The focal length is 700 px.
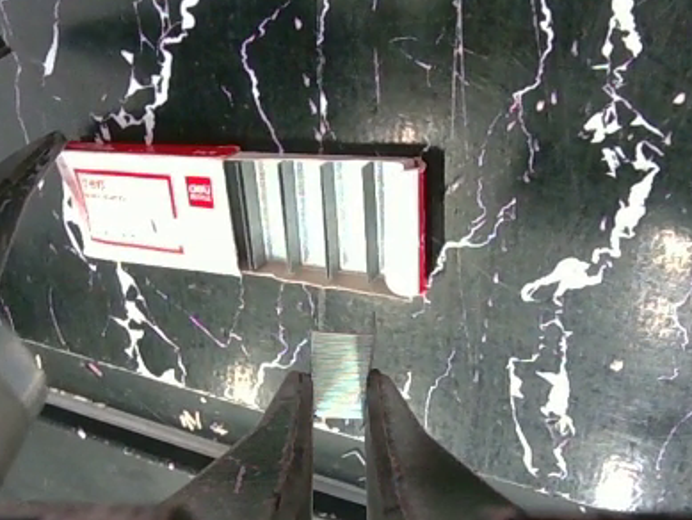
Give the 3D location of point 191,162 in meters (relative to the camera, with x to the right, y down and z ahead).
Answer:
(-0.047, -0.029, 0.215)

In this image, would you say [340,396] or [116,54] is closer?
[340,396]

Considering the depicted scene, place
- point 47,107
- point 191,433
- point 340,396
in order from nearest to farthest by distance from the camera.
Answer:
point 340,396
point 47,107
point 191,433

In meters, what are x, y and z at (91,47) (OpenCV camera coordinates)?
(-0.081, -0.068, 0.227)

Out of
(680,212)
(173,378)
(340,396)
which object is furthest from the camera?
(173,378)

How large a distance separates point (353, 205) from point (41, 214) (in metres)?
0.14

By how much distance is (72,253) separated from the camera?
27.1 cm

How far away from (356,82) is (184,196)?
6.6 cm

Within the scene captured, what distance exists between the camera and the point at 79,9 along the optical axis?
22.4 cm

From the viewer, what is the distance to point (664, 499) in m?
0.20

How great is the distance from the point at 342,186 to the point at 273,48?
4.3 centimetres

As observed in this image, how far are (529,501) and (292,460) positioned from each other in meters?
0.16

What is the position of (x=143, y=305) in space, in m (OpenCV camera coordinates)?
(-0.077, 0.017, 0.266)

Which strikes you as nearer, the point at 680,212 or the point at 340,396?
the point at 340,396

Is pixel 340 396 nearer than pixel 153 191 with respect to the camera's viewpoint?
Yes

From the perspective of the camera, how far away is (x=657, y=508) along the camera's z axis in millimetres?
207

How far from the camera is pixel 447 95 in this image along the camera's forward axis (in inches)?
7.30

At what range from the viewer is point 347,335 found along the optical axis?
14.6cm

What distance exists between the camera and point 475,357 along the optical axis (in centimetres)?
21.3

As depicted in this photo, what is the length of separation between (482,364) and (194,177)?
0.346 feet

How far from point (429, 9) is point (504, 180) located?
0.05 meters

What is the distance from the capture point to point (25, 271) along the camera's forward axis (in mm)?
287

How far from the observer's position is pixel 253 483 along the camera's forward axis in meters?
0.09
